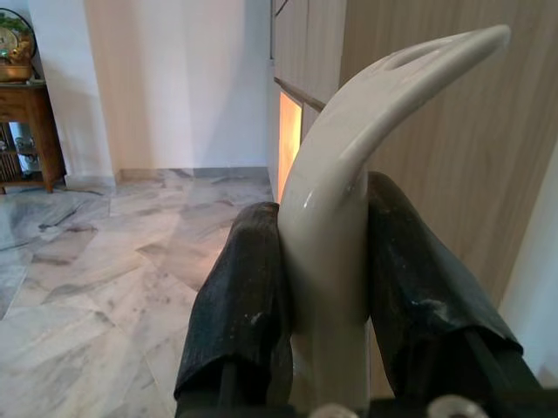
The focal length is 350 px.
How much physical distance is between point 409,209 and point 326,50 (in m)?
0.682

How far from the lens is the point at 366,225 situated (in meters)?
0.073

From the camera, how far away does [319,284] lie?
73 millimetres

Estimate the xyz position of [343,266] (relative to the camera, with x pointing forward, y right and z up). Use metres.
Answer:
(0.071, 0.013, -0.013)

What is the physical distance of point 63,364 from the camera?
1009mm

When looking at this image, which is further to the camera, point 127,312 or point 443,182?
point 127,312

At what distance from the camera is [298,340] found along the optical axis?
0.262ft

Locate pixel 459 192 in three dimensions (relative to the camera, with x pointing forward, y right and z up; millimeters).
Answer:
(680, 347, 22)

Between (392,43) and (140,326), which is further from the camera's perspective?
(140,326)

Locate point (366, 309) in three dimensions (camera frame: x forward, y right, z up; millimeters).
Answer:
(77, 19, -23)

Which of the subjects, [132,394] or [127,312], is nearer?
[132,394]

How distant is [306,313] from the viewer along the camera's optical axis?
0.077 m

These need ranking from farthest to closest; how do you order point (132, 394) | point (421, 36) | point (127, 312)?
point (127, 312), point (132, 394), point (421, 36)

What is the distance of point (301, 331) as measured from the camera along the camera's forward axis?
0.259 feet

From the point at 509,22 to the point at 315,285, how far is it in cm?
68.1

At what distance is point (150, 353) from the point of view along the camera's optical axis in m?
1.054

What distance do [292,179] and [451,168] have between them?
664mm

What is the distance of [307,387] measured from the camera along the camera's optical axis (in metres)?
0.083

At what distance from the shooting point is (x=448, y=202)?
68.7 centimetres

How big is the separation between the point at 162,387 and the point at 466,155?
92.9 cm

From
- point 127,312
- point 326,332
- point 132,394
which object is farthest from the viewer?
point 127,312

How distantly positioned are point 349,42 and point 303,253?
576 mm
